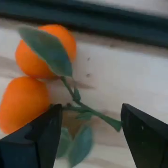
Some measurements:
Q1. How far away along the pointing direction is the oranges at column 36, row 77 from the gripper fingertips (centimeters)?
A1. 1.8 cm.

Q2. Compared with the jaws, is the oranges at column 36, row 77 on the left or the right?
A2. Left.

